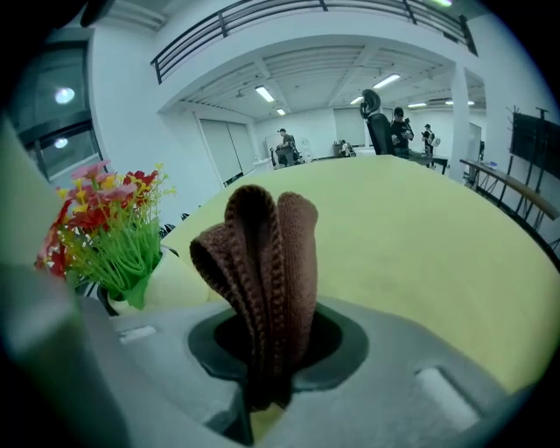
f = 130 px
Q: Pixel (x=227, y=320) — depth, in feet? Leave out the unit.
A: 0.3
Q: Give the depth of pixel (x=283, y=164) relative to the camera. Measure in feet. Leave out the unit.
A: 18.8
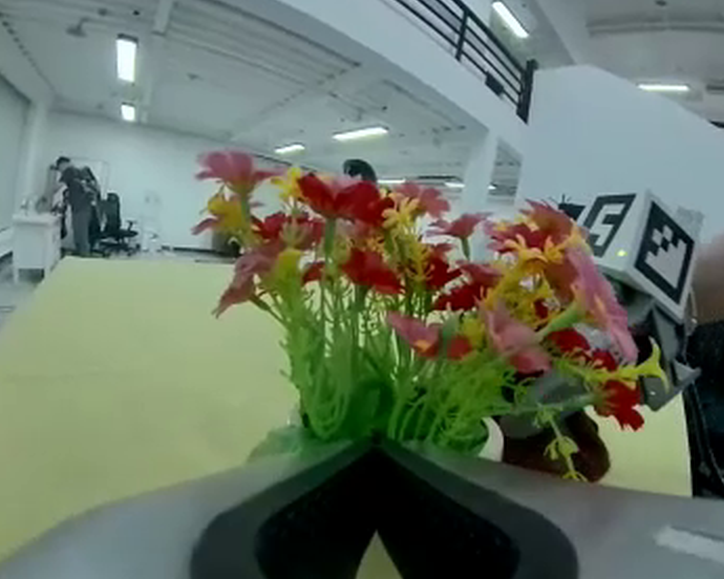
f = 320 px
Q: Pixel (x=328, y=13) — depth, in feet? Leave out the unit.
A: 6.0
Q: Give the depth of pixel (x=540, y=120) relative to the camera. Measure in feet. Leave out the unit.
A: 11.7
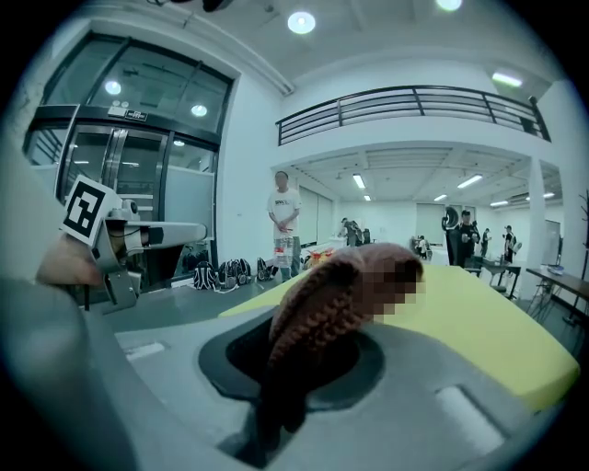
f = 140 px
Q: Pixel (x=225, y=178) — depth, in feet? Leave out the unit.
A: 7.2
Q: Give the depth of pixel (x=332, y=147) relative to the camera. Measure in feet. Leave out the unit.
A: 7.1
